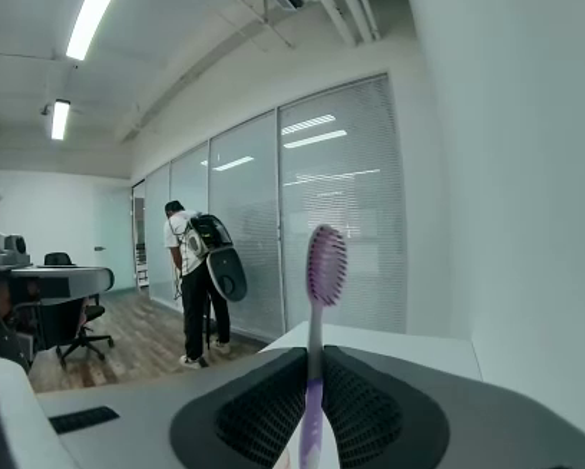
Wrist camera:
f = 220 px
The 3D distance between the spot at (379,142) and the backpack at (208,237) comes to 1.5 m.
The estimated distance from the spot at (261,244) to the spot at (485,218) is 1.9 m.
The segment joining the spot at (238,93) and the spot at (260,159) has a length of 1.0 m.
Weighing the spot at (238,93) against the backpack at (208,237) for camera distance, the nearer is the backpack at (208,237).
